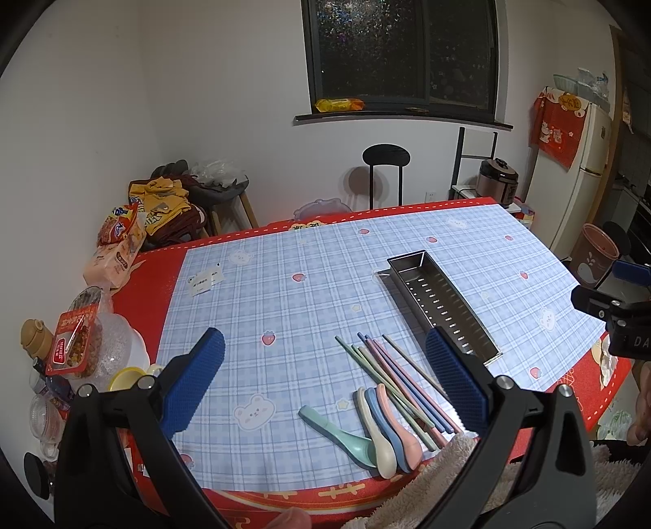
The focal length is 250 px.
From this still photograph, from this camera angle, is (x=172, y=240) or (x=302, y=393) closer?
(x=302, y=393)

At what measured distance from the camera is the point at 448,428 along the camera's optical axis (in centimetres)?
27.5

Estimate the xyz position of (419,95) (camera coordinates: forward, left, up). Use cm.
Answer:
(123.3, -58.7, 103.6)

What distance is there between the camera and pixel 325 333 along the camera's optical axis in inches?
17.06

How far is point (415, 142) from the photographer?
1.33 m

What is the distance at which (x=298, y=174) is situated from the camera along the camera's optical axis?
1339mm

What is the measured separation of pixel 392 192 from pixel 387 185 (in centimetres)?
6.2

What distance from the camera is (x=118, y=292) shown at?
529 millimetres

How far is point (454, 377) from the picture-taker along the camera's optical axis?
0.08 metres

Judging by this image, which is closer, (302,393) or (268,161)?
(302,393)

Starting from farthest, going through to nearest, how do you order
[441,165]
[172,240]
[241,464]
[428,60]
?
[441,165] → [428,60] → [172,240] → [241,464]

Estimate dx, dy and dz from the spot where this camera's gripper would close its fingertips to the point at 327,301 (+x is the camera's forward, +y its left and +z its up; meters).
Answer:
(0.359, -0.004, -0.044)

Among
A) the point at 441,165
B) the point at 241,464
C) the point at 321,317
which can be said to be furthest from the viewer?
the point at 441,165

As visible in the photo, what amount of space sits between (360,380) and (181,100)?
4.617 ft

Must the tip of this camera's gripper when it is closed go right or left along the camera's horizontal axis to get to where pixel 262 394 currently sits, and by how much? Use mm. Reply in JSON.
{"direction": "left", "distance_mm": 99}

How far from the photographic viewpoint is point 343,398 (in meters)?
0.34

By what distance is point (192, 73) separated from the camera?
0.86m

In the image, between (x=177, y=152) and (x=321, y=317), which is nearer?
(x=321, y=317)

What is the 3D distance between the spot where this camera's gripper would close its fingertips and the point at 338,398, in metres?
0.27

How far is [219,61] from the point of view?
33.97 inches

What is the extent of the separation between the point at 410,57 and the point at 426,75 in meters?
0.15

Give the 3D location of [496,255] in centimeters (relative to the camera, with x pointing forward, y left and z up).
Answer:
(55.0, -44.8, 1.5)

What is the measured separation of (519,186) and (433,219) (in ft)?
5.86

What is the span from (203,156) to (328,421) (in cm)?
133.0

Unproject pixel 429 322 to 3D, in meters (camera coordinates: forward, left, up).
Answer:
(0.389, -0.174, -0.103)

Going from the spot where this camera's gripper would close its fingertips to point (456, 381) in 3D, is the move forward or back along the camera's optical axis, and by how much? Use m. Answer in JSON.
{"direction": "back", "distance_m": 0.054}

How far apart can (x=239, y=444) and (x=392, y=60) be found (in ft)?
5.65
